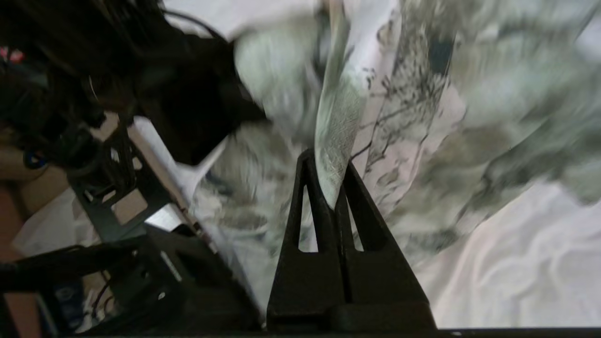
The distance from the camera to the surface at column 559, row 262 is 15.6 inches.
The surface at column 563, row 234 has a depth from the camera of 15.4 inches.
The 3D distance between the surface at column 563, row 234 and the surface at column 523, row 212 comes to 2.0 inches.
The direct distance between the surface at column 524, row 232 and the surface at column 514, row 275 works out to 2.6 inches.
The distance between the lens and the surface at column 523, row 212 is 16.0 inches.
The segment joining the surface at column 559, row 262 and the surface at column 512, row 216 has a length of 3.2 inches.
